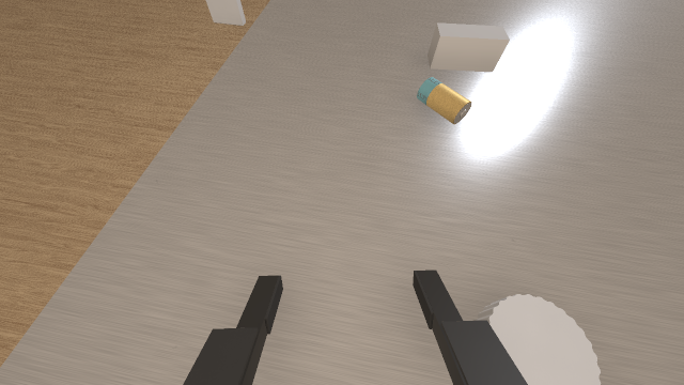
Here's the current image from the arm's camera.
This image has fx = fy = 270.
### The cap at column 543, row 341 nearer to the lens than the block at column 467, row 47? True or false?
true

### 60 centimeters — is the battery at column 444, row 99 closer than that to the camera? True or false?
true

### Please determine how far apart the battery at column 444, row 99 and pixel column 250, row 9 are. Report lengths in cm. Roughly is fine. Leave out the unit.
236

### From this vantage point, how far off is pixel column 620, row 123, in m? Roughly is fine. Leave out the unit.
0.28

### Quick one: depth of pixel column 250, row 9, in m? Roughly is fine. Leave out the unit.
2.05

